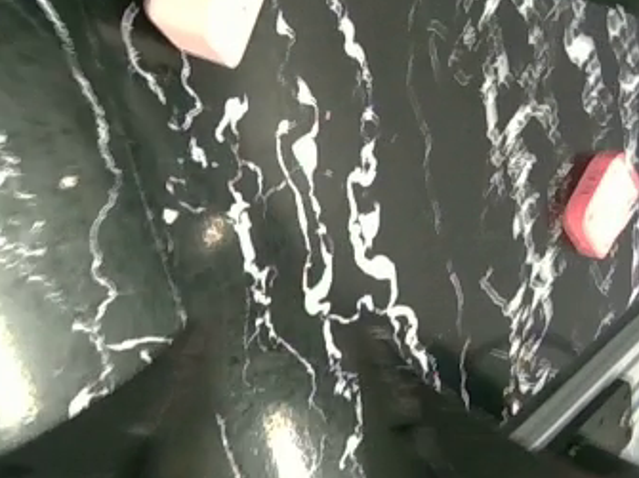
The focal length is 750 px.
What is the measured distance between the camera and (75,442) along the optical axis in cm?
8.3

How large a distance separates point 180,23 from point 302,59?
0.295ft

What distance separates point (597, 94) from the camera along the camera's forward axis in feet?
1.756

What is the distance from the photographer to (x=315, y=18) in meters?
0.358

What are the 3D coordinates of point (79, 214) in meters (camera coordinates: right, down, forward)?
(-0.097, -0.010, 0.298)

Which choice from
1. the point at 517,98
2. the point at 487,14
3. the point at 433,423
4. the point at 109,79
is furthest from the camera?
the point at 517,98

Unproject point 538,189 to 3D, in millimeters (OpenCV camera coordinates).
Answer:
(149, -34, 509)

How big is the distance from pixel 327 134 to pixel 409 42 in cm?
7.4

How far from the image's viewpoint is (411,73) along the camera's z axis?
0.407 m

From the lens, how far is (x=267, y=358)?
380 mm

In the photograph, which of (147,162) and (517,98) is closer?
(147,162)

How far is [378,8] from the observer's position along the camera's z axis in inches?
15.10

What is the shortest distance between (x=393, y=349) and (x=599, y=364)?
10.17 inches

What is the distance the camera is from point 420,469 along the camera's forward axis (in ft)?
0.251

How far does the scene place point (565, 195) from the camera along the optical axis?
1.747 feet

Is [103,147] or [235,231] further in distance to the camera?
[235,231]

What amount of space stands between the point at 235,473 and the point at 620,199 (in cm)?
35.0

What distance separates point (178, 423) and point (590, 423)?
591 mm

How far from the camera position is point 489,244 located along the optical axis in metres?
0.485

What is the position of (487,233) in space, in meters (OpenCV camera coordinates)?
(0.108, -0.004, 0.481)

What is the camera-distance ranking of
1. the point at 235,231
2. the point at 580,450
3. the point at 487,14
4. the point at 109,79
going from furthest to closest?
the point at 580,450
the point at 487,14
the point at 235,231
the point at 109,79

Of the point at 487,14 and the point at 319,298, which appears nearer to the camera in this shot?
the point at 319,298

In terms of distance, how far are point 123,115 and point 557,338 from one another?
1.280 ft
